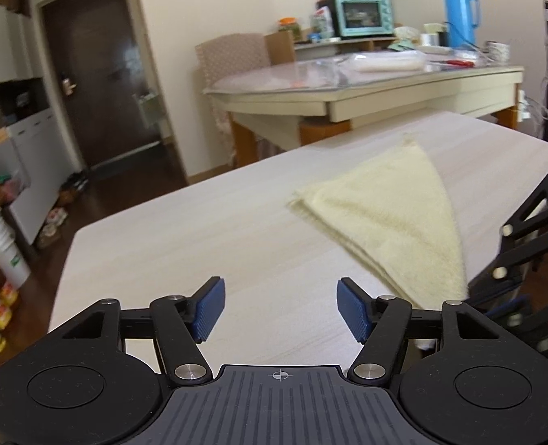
**Please tell me whether the dark door at pixel x=104, y=71 or the blue flask at pixel x=458, y=12 is farther from the camera.
A. the blue flask
B. the dark door**
B

**depth of the small oven at pixel x=364, y=16
A. 165.0cm
B. 99.1cm
C. 59.6cm
D. 274.7cm**
A

**Which of the point at x=152, y=174 and the towel at pixel x=389, y=218 is at the front, depth-wise?
A. the towel at pixel x=389, y=218
B. the point at x=152, y=174**
A

**From the camera's point of view, is the point at x=210, y=150 more than 500cm away?
A. Yes
B. No**
B

**Quick one: the point at x=321, y=49 or the point at x=448, y=99, which is farther out from the camera?
A. the point at x=448, y=99
B. the point at x=321, y=49**
B

**Which is nearer to the camera, would you say: the point at x=477, y=263 or the point at x=302, y=123?
A. the point at x=477, y=263
B. the point at x=302, y=123**
A

